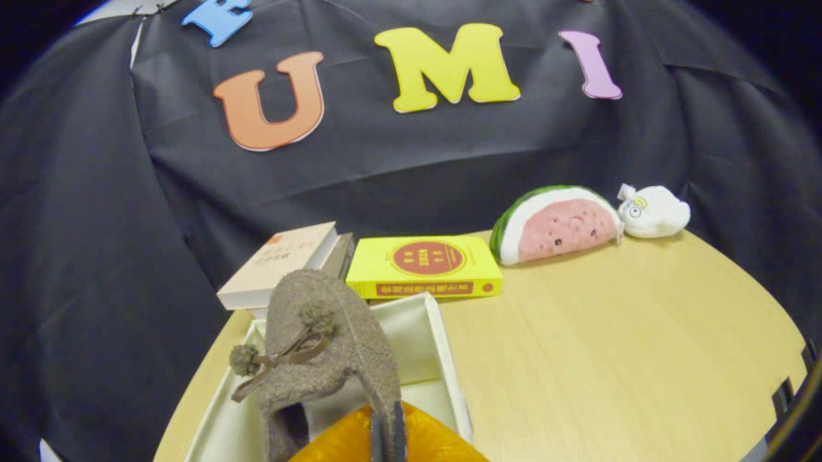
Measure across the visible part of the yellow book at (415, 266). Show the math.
True size ≈ 26.1 cm
Edges: (349, 268), (497, 265)
Size in the image = √((497 − 349)² + (268 − 265)²) = 148 px
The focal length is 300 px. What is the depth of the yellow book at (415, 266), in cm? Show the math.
Depth = focal length × true size / size in the image = 300 × 26.1 / 148 = 52.9 cm
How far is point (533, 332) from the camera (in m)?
0.403
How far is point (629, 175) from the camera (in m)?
0.736
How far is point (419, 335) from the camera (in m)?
0.281
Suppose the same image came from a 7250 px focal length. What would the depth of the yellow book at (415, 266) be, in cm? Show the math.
Depth = focal length × true size / size in the image = 7250 × 26.1 / 148 = 1278.5 cm
